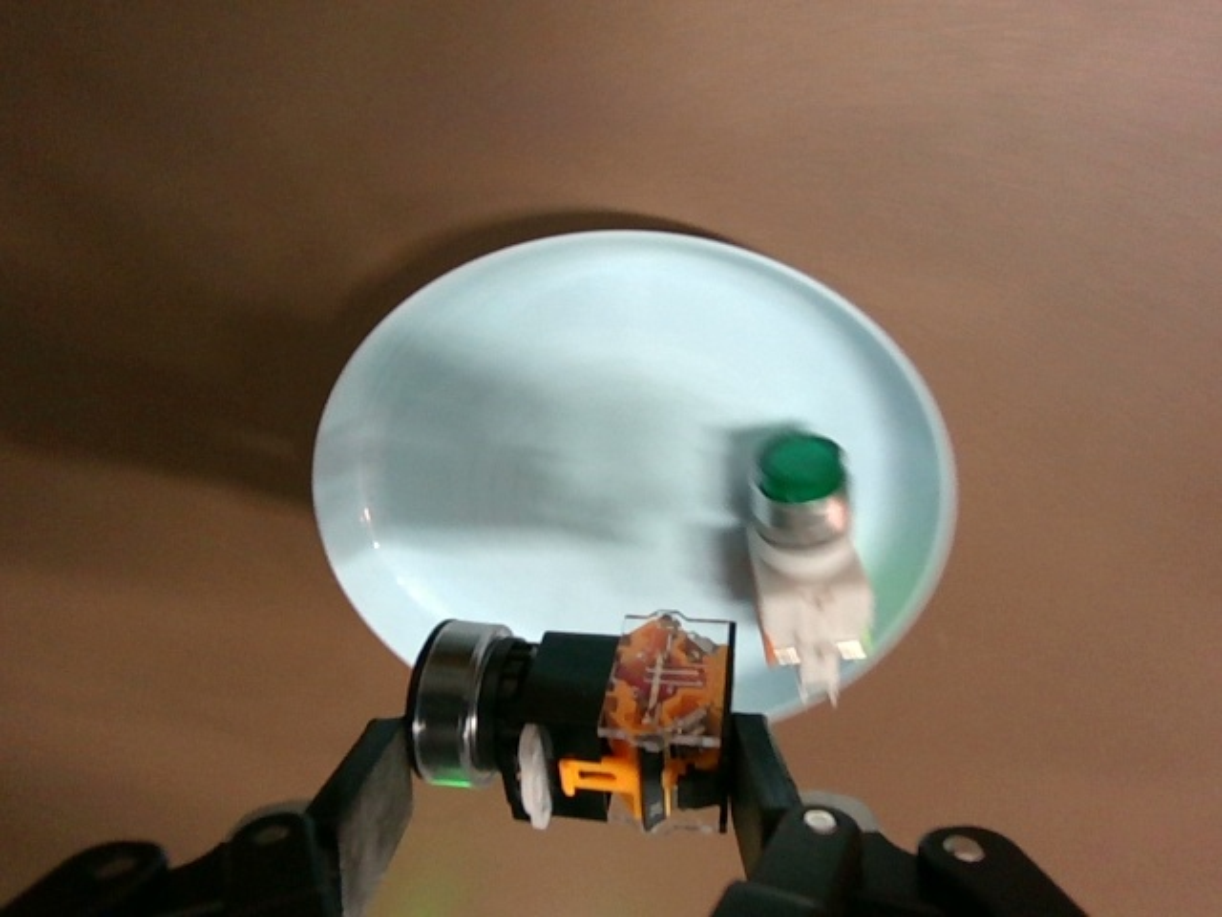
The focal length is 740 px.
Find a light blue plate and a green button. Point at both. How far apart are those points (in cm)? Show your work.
Light blue plate: at (541, 430), depth ≈ 21.3 cm
Green button: at (799, 463), depth ≈ 19.6 cm
Gap across the image ≈ 7.1 cm
Depth gap = 21.3 - 19.6 = 1.7 cm
Straight-line distance = √(gap across the image² + depth gap²) = √(7.1² + 1.7²) = 7.3 cm
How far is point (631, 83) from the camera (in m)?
0.164
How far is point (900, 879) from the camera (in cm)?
10.4
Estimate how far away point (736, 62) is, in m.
0.161
